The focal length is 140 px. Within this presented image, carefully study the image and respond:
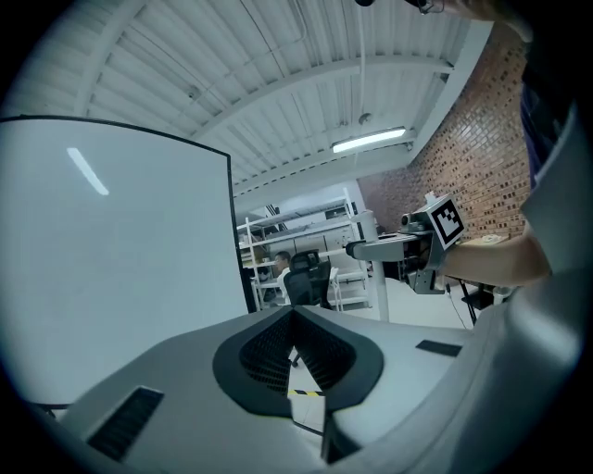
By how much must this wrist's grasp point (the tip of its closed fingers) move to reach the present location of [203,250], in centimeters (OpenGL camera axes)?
(-33.2, -1.5, -35.1)

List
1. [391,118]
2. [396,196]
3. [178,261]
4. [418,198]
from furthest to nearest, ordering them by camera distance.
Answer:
1. [396,196]
2. [418,198]
3. [391,118]
4. [178,261]

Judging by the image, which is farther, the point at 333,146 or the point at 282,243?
the point at 282,243

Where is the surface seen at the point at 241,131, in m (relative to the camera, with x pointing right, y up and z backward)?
(-0.736, 1.461, -1.720)

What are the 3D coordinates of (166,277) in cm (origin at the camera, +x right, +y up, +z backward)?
(-39.0, -14.2, -33.6)

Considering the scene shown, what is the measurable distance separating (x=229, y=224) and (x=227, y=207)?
7.8cm

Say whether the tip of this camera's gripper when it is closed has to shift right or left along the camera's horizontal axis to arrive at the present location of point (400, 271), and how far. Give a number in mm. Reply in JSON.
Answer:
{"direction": "right", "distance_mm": 193}

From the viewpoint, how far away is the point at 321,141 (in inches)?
88.31

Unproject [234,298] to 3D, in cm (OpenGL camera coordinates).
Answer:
(-23.0, -27.0, -51.0)

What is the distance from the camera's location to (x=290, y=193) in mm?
3369

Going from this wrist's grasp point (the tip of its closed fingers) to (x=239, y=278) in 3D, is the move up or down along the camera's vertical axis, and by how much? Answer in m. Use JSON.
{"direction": "down", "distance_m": 0.143}

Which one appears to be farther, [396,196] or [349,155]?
[396,196]

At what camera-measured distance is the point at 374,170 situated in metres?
2.77

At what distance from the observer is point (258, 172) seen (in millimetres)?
2899

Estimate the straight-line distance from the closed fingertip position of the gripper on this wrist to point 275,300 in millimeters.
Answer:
2965

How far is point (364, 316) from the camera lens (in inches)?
69.96

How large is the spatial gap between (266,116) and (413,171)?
324.2cm

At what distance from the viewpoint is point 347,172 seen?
9.337 feet

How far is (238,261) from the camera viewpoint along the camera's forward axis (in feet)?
1.87

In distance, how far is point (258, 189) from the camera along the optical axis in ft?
11.64

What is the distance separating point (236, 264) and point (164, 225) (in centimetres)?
31.3

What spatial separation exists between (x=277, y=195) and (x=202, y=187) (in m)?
3.00

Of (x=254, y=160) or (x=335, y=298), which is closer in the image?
(x=335, y=298)

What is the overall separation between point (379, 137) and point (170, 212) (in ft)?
8.37

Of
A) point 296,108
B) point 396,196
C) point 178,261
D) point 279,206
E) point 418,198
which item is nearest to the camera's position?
point 178,261

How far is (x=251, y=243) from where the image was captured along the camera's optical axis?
108.20 inches

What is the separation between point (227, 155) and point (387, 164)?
3.30 metres
